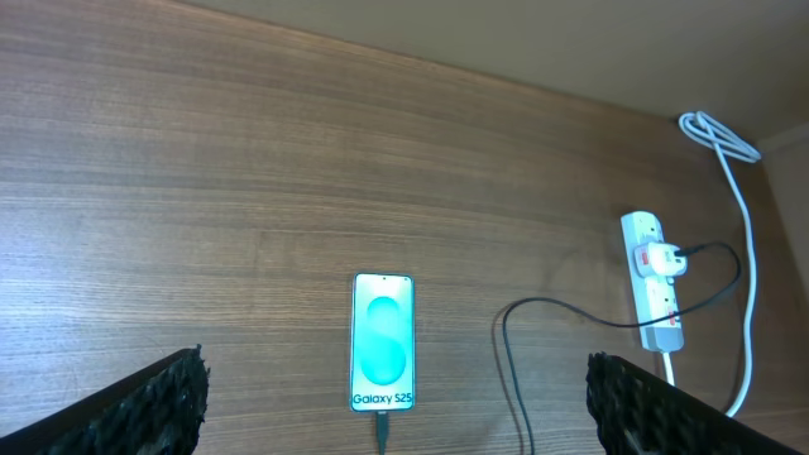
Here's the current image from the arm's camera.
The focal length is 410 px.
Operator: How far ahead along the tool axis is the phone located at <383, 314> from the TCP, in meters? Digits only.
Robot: 0.301
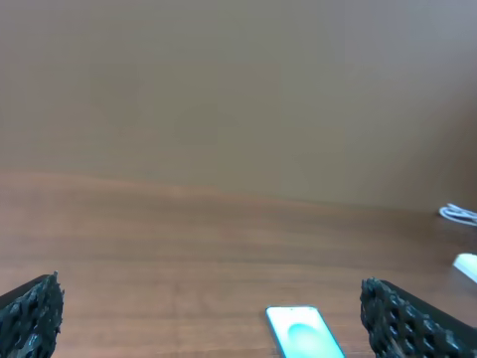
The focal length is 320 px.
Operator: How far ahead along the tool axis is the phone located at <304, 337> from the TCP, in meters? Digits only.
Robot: 0.170
